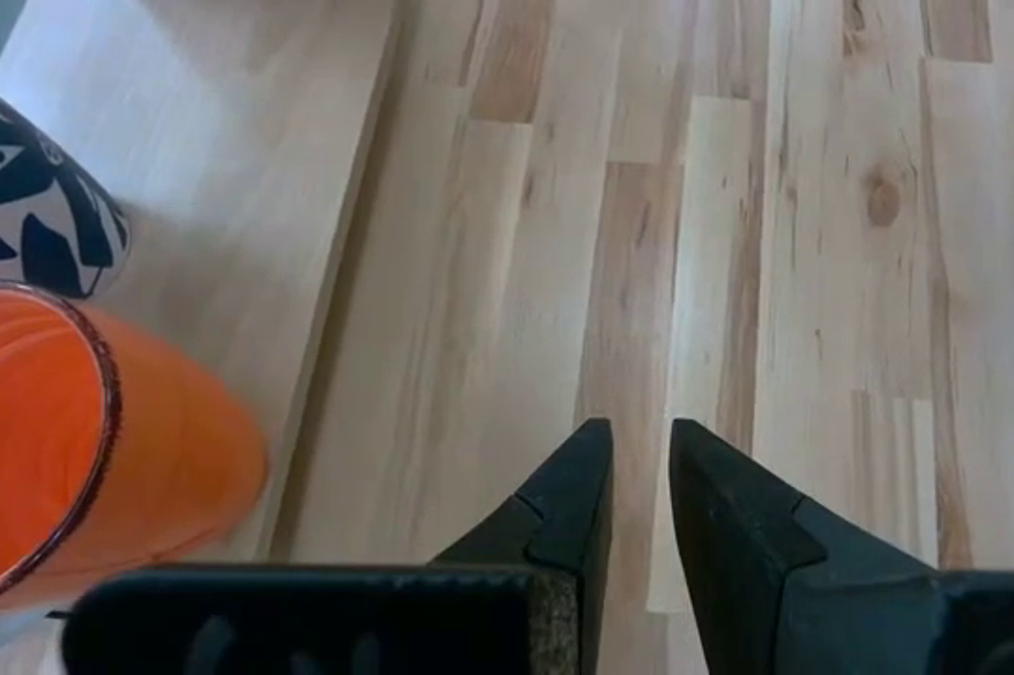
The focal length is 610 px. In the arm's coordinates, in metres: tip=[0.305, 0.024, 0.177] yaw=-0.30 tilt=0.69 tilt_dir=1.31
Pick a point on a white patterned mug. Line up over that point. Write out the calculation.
White patterned mug: at (59, 234)
Spot straight below the gripper: (628, 515)
Gap right in the image ~ -0.231 m
Gap up in the image ~ 0.104 m
Image right, in the arm's axes = (cos(yaw), sin(yaw)) = (cos(-0.30), sin(-0.30)) = (0.955, -0.296)
Image up, in the arm's axes = (-sin(yaw), cos(yaw)) = (0.296, 0.955)
Move = gap right * image right + gap up * image up = -0.231 * (0.955, -0.296) + 0.104 * (0.296, 0.955) = (-0.190, 0.168) m
Goal = tip + move = (0.305, 0.024) + (-0.190, 0.168) = (0.115, 0.192) m
Length of the move = sqrt((-0.190)**2 + 0.168**2) = 0.254 m
Lined up to begin with (within 0.02 m)? 0.254 >= 0.02, so no
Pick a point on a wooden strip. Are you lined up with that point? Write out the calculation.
Wooden strip: at (510, 76)
Spot straight below the gripper: (628, 515)
Gap right in the image ~ -0.065 m
Gap up in the image ~ 0.248 m
Image right, in the arm's axes = (cos(yaw), sin(yaw)) = (cos(-0.30), sin(-0.30)) = (0.955, -0.296)
Image up, in the arm's axes = (-sin(yaw), cos(yaw)) = (0.296, 0.955)
Move = gap right * image right + gap up * image up = -0.065 * (0.955, -0.296) + 0.248 * (0.296, 0.955) = (0.011, 0.256) m
Goal = tip + move = (0.305, 0.024) + (0.011, 0.256) = (0.316, 0.280) m
Length of the move = sqrt(0.011**2 + 0.256**2) = 0.256 m
Lined up (within 0.02 m)? 0.256 >= 0.02, so no
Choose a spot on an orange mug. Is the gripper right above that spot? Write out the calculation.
Orange mug: at (126, 457)
Spot straight below the gripper: (628, 515)
Gap right in the image ~ -0.134 m
Gap up in the image ~ 0.006 m
Image right, in the arm's axes = (cos(yaw), sin(yaw)) = (cos(-0.30), sin(-0.30)) = (0.955, -0.296)
Image up, in the arm's axes = (-sin(yaw), cos(yaw)) = (0.296, 0.955)
Move = gap right * image right + gap up * image up = -0.134 * (0.955, -0.296) + 0.006 * (0.296, 0.955) = (-0.126, 0.045) m
Goal = tip + move = (0.305, 0.024) + (-0.126, 0.045) = (0.179, 0.069) m
Length of the move = sqrt((-0.126)**2 + 0.045**2) = 0.134 m
Lined up (within 0.02 m)? 0.134 >= 0.02, so no
